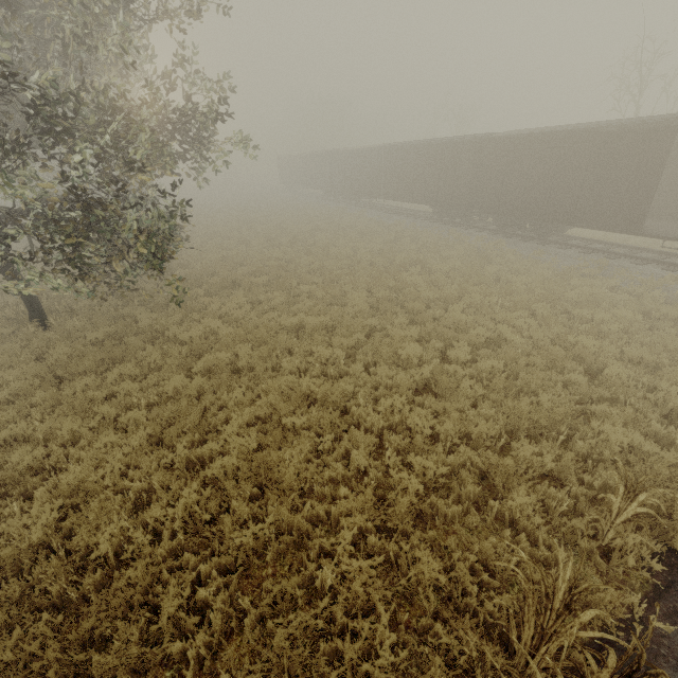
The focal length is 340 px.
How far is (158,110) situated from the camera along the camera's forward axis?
899 cm

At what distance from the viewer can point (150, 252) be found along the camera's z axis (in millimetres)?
8414

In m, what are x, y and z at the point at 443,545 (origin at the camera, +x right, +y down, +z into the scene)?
(1.46, 2.88, 4.75)

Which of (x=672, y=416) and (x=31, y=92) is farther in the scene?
(x=672, y=416)

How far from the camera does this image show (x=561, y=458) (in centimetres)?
582

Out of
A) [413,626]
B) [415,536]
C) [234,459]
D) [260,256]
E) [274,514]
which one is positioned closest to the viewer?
[413,626]

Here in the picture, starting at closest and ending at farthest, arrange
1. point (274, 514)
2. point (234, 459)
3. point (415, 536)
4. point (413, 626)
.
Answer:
1. point (413, 626)
2. point (415, 536)
3. point (274, 514)
4. point (234, 459)

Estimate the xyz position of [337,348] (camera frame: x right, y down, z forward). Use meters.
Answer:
(-0.04, 0.24, 8.90)

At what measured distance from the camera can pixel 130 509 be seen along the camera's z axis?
16.7 feet

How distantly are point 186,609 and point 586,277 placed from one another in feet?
52.2

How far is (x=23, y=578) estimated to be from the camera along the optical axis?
4.20 metres

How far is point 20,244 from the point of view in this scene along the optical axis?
22422mm

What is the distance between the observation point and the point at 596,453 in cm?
579

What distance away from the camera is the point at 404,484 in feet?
16.5

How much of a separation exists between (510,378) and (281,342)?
5.88 metres

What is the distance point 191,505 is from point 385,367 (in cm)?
485

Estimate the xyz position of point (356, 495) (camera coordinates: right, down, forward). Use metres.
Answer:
(0.27, 2.42, 5.24)

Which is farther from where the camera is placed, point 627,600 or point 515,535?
point 515,535

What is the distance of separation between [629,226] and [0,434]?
1951 cm

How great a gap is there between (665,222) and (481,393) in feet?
45.0

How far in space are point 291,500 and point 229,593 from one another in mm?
1383

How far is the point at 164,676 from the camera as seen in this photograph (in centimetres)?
365

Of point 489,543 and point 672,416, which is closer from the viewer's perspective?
point 489,543
